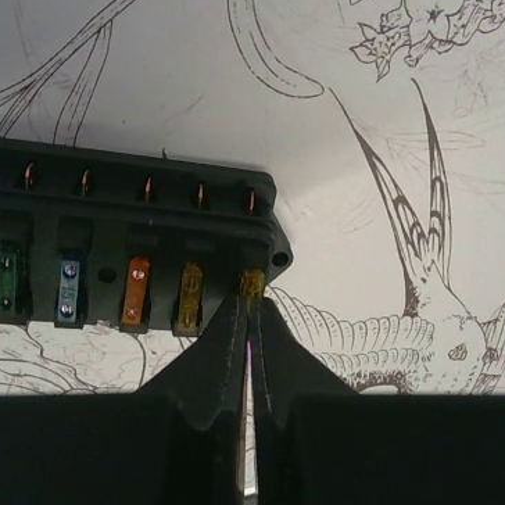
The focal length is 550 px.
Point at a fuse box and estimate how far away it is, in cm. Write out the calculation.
Location: (100, 254)
Opposite edges: (94, 325), (107, 152)
Size in pixels = sqrt((107 - 94)**2 + (325 - 152)**2) = 173 px
True size ~ 5.1 cm
Distance from the camera = focal length * true size / size in pixels = 550 * 5.1 / 173 = 16.2 cm
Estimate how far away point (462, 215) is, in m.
0.189
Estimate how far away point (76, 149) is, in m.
0.154
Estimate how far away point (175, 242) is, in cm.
15.0
